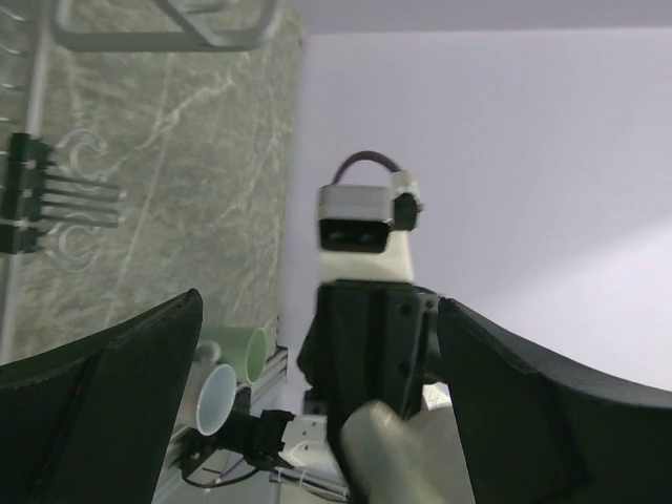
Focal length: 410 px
pixel (386, 218)/pixel (130, 212) farther from lens: Pixel (130, 212)
closer one (pixel (295, 103), pixel (160, 273)): Pixel (160, 273)
sensor-to-pixel (644, 305) distance: 78.2 cm
pixel (511, 223) range from camera: 81.9 cm
pixel (302, 181) camera range: 92.4 cm
dist pixel (511, 223) to pixel (302, 181): 45.0 cm
